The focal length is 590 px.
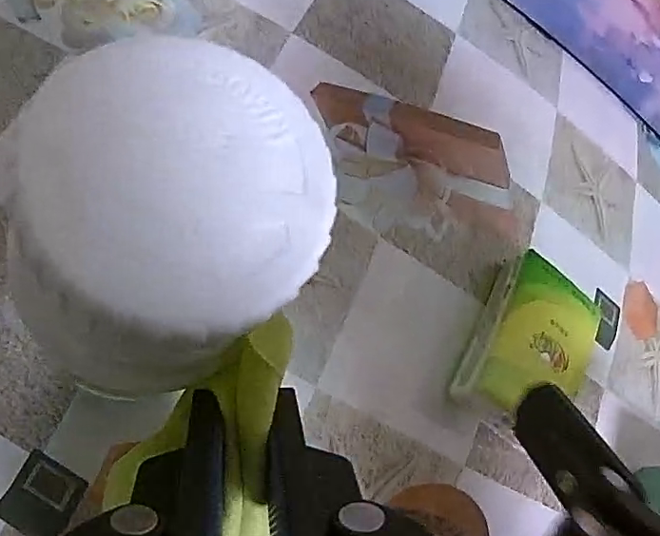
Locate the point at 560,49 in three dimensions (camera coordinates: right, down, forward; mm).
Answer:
(142, -127, 314)

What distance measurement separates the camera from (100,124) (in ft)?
0.26

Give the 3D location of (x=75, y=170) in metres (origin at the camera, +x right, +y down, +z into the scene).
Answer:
(-0.036, -0.014, 0.076)

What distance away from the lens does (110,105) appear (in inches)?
3.20

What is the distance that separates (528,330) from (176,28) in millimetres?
177

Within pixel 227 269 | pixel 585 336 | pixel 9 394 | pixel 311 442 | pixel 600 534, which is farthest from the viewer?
pixel 585 336

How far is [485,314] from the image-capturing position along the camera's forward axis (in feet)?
0.74

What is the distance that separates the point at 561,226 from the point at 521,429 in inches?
5.24

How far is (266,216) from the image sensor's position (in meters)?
0.09

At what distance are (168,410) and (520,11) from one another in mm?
285

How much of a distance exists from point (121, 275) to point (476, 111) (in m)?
0.22

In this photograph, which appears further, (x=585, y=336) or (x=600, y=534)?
(x=585, y=336)

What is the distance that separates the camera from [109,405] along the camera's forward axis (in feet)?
0.54

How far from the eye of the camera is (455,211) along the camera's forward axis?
0.24 meters

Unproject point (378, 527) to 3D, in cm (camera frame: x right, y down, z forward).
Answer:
(0.8, 3.6, 7.6)

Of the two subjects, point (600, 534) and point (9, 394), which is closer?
point (600, 534)

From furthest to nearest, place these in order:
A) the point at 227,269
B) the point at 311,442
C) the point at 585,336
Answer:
the point at 585,336, the point at 311,442, the point at 227,269

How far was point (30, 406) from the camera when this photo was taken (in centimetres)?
15.4

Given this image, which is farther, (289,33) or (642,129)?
(642,129)

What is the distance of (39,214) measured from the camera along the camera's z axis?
73 millimetres

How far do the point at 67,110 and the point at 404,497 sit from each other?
0.564ft

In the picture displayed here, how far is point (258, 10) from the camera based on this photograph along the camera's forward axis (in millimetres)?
229

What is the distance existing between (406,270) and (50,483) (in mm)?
146
